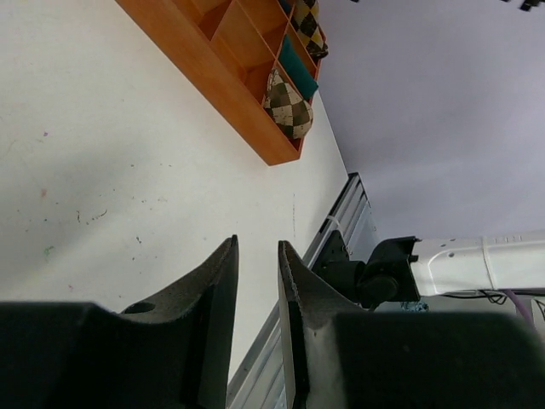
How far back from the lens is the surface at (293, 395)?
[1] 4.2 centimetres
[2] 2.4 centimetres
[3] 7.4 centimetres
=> 3
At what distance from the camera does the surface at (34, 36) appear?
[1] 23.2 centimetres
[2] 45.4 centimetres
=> 1
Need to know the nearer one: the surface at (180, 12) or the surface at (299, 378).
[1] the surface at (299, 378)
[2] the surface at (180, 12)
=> 1
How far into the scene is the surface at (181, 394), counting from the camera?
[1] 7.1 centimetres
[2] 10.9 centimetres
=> 1
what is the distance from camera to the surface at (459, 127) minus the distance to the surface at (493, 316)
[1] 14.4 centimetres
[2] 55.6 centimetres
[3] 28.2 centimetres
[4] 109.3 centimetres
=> 2
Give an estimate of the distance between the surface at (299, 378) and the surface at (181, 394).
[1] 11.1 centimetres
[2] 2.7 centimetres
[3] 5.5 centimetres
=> 2
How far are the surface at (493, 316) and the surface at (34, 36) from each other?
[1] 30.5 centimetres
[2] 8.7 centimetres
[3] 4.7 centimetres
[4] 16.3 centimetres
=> 1
